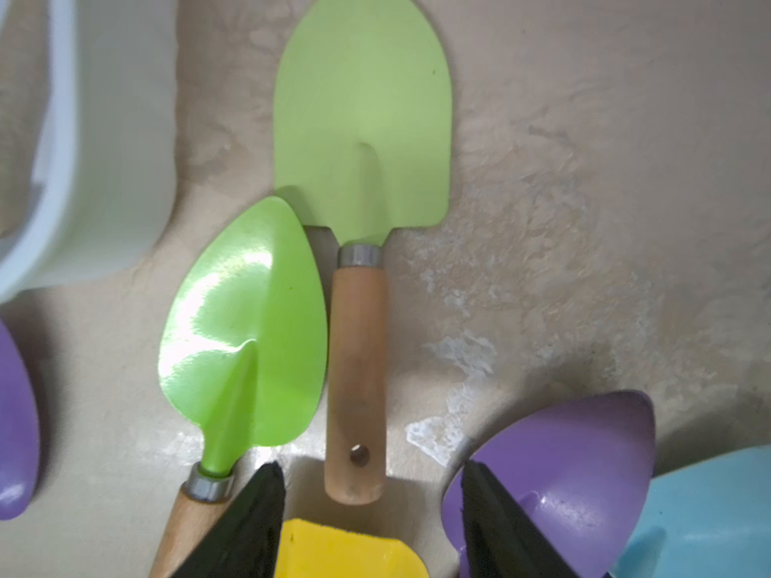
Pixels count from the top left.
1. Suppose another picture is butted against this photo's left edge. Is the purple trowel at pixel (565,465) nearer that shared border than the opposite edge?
no
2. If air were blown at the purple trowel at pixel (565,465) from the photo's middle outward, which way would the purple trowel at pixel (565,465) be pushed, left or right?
right
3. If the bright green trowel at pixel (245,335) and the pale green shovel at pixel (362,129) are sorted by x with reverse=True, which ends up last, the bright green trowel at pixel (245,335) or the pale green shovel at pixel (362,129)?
the bright green trowel
